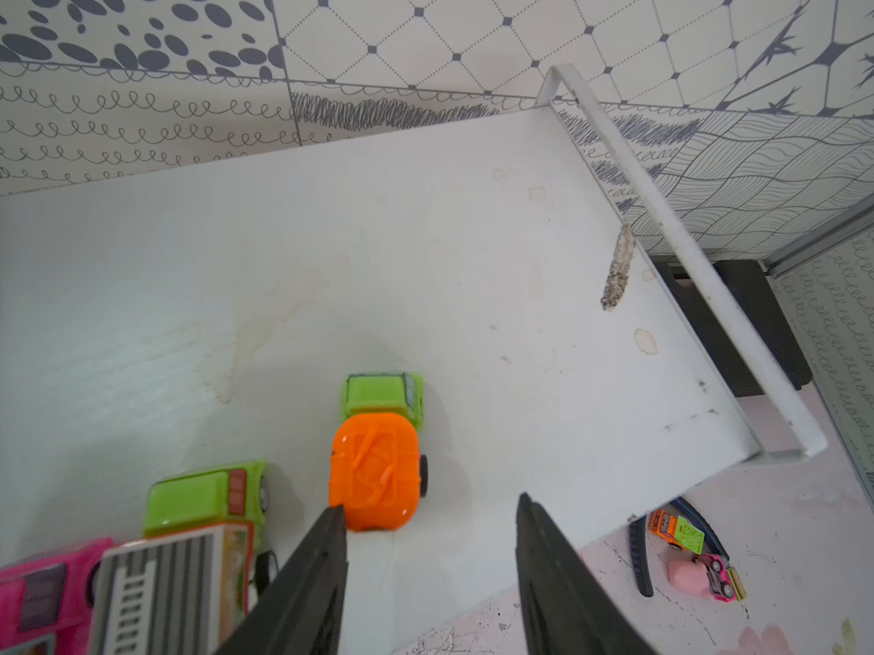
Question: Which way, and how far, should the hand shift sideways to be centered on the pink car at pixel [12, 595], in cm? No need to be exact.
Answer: 10 centimeters left, more or less.

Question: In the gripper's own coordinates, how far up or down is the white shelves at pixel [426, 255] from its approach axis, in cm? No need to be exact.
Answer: Shift 4 centimeters up.

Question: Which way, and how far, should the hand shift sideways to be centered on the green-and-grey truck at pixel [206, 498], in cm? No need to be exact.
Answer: 6 centimeters left, more or less.

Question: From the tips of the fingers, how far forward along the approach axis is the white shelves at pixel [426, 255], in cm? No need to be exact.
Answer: Around 10 centimeters to go.

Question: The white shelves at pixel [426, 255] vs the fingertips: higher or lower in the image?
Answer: The white shelves at pixel [426, 255] is higher in the image.

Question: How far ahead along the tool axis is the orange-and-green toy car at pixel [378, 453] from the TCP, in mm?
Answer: Looks like 13 millimeters.

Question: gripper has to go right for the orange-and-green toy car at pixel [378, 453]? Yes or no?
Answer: no

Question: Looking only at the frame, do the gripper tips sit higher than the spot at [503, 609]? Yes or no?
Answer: Yes.

